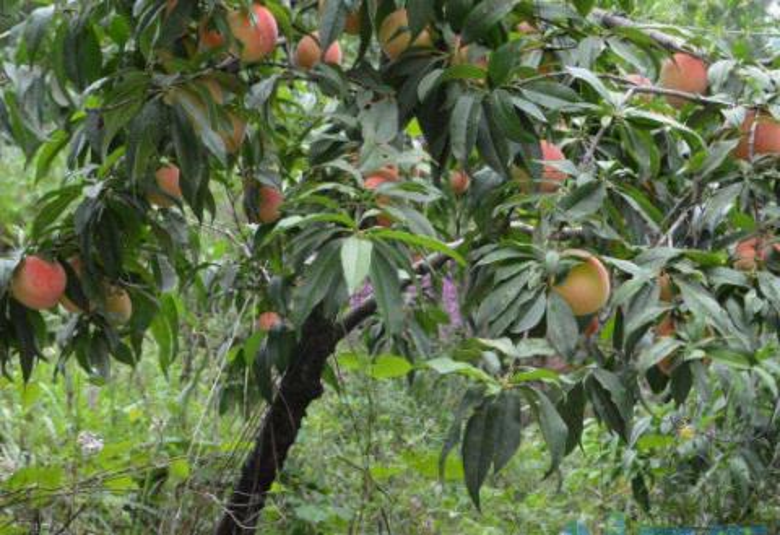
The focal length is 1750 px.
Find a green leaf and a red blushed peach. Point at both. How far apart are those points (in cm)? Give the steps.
Green leaf: at (478, 451), depth ~ 166.7 cm
Red blushed peach: at (585, 283), depth ~ 174.4 cm
Offset across the image ~ 19.4 cm
Depth offset = 174.4 - 166.7 = 7.7 cm
Straight-line distance = sqrt(offset across the image**2 + depth offset**2) = sqrt(19.4**2 + 7.7**2) = 20.9 cm
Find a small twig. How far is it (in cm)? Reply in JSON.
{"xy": [668, 91], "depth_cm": 191.7}
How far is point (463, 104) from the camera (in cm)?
180.3
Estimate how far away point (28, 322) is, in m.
2.129
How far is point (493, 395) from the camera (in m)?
1.674
